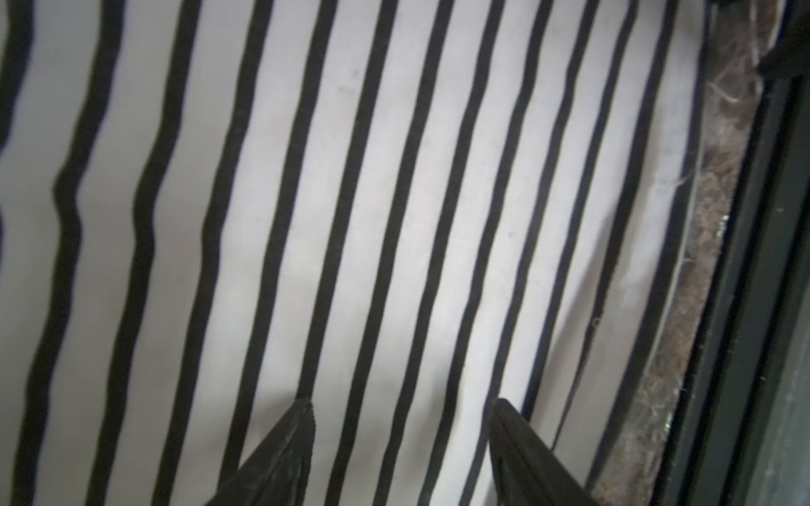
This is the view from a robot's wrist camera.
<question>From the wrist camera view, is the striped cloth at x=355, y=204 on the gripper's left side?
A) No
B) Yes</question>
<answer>B</answer>
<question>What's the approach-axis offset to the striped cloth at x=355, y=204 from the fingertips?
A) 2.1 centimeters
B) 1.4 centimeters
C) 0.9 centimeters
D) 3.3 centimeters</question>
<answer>D</answer>
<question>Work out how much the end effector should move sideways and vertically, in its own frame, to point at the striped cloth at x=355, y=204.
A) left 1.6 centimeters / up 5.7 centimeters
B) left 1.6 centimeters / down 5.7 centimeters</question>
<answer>A</answer>
